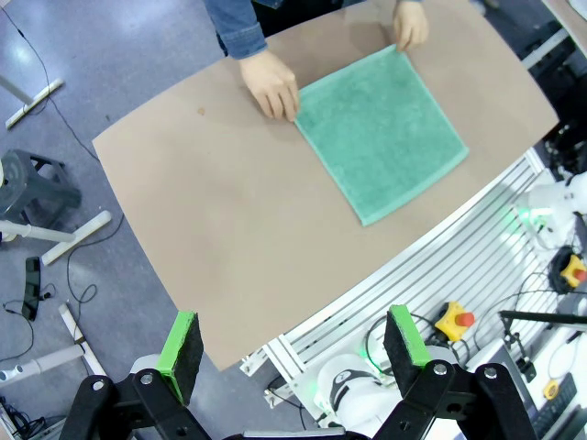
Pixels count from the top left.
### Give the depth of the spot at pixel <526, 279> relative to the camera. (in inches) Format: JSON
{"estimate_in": 33}

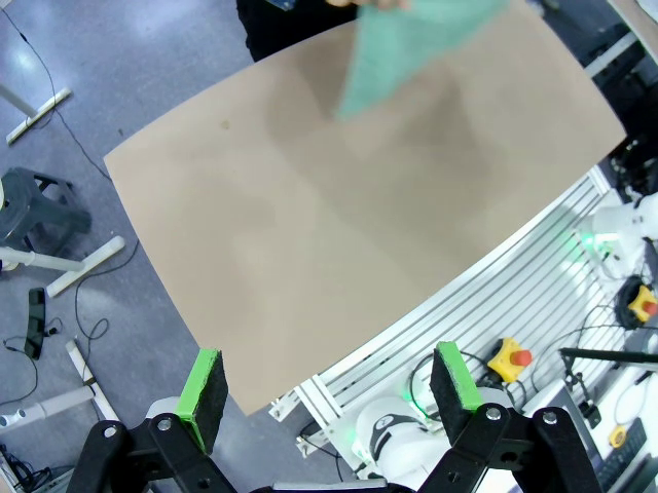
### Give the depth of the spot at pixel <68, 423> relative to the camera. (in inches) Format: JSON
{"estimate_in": 54}

